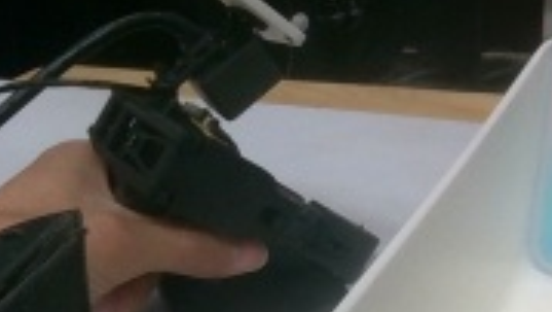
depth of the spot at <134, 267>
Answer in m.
0.250m
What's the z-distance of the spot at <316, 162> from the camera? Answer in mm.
431mm
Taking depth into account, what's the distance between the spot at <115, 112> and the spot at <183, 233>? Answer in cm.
5.2cm
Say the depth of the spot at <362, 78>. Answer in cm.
205.7cm
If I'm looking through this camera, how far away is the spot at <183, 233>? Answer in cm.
25.9cm
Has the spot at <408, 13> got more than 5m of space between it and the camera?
no
